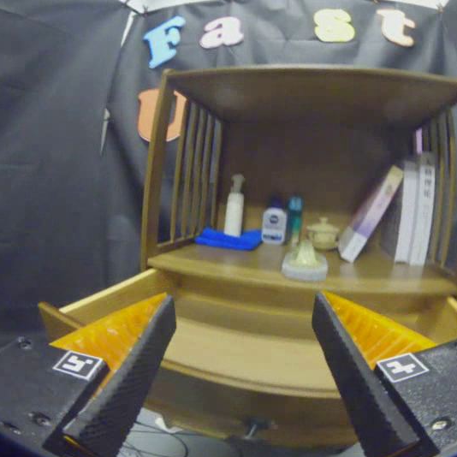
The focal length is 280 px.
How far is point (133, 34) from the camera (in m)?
1.258
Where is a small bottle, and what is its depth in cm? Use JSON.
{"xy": [272, 216], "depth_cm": 70.3}
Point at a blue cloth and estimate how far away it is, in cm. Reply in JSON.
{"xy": [215, 239], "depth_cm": 62.2}
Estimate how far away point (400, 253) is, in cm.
50.9
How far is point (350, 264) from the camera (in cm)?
50.0
